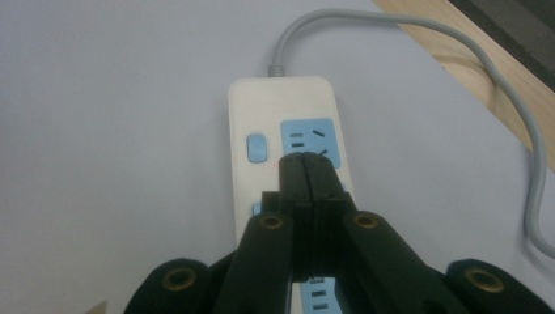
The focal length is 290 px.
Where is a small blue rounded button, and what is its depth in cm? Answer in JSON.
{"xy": [255, 148], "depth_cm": 17.3}
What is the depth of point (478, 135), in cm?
22.8
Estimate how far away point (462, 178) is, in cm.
21.4
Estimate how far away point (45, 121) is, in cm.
19.5
